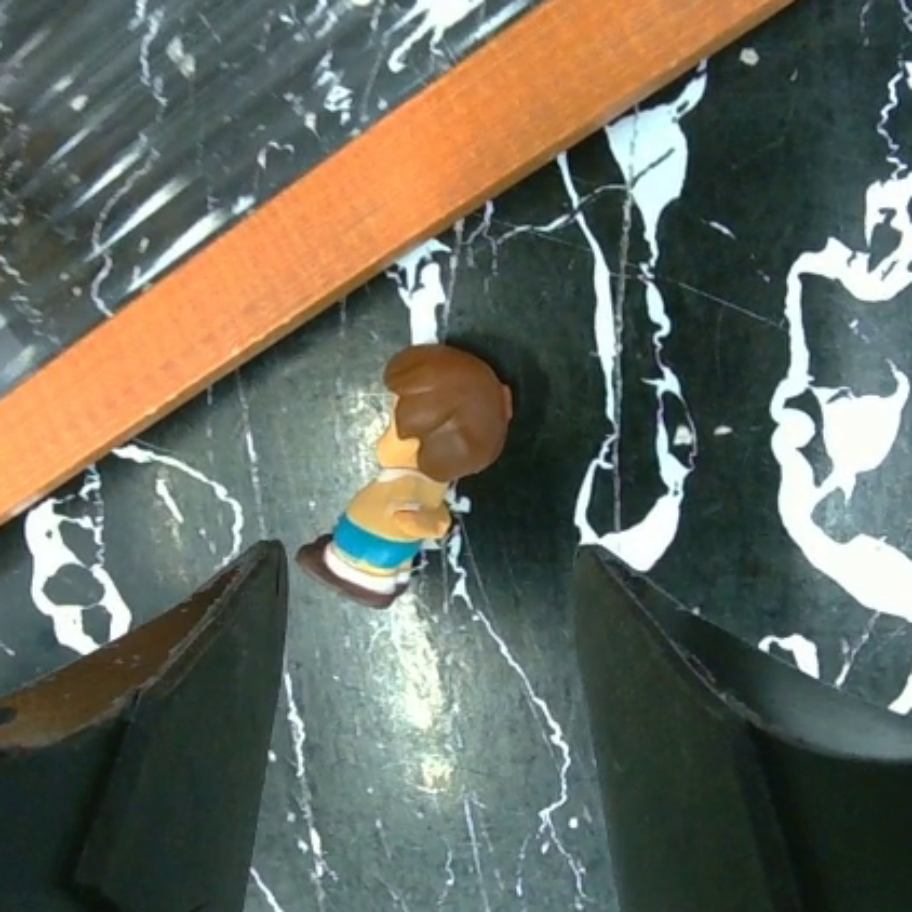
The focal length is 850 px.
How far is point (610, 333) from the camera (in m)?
0.16
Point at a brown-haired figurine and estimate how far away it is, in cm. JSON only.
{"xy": [446, 435], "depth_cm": 15.0}
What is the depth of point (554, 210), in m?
0.16
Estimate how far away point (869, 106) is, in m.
0.14
